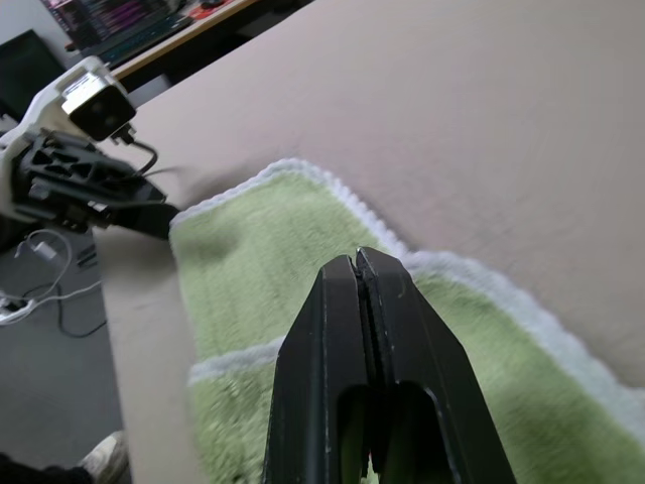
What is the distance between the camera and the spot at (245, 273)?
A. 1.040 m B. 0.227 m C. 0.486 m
B.
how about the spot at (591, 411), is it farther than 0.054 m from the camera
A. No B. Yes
B.
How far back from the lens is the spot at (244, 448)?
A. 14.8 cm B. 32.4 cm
A.
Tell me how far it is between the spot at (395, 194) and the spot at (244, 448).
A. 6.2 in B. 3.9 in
A.
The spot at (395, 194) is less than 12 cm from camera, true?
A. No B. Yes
A.
